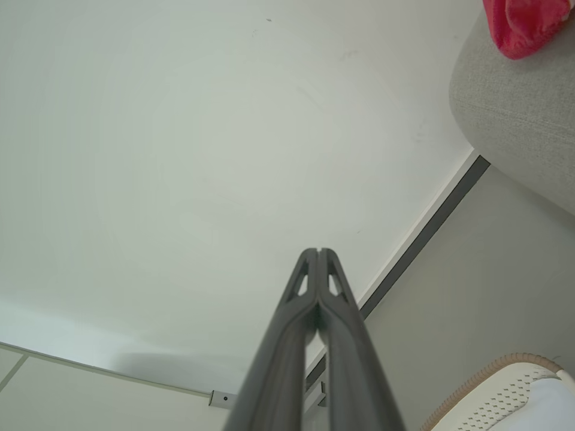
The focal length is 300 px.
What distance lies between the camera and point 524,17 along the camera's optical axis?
0.192 metres

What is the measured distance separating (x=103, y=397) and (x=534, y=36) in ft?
3.688

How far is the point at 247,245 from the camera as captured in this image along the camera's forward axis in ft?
2.658

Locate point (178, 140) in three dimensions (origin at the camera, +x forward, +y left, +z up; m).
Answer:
(0.684, 0.238, 0.162)

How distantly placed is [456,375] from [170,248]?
755 millimetres

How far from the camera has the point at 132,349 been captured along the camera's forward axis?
102.8 centimetres

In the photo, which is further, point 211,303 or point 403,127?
point 211,303

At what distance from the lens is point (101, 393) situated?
82.3 centimetres

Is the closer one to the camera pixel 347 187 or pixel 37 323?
pixel 347 187

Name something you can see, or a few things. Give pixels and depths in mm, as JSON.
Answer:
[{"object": "clothing", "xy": [524, 24], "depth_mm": 196}]

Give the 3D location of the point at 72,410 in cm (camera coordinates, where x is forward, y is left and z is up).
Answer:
(75.9, 55.9, -50.7)

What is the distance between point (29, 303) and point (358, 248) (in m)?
0.998

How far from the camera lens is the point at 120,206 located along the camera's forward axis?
76.6 centimetres

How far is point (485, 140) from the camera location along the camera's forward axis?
329 millimetres

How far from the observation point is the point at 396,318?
0.790m

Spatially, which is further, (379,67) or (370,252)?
(370,252)

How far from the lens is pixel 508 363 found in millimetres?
328

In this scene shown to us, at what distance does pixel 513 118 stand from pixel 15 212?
1.027m
